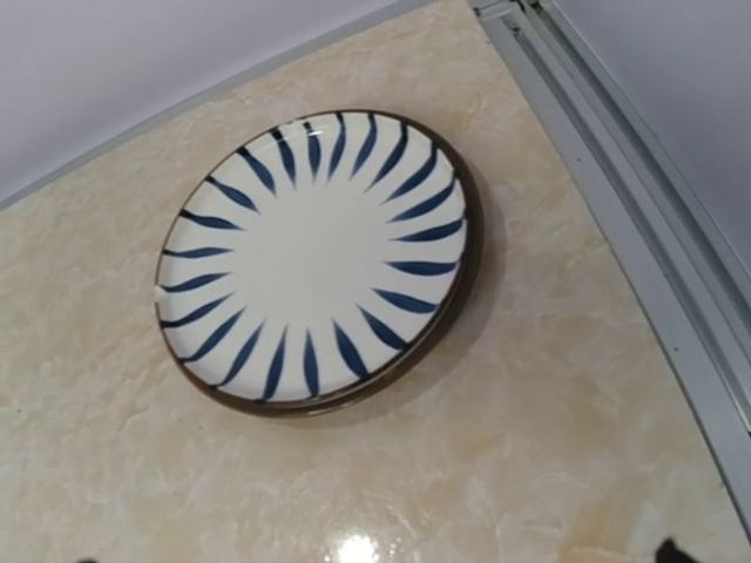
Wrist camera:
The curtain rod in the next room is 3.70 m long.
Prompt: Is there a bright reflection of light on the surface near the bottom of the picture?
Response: Yes, there is a bright reflection near the bottom.

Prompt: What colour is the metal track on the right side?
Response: Silver grey

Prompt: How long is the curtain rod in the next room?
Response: The curtain rod is 3.70 m long.

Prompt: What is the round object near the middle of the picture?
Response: A plate

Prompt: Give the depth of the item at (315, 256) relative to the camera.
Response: about 36.2 cm

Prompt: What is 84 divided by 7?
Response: 84 divided by 7 is 12.

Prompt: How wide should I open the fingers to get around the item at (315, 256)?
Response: about 20.5 cm

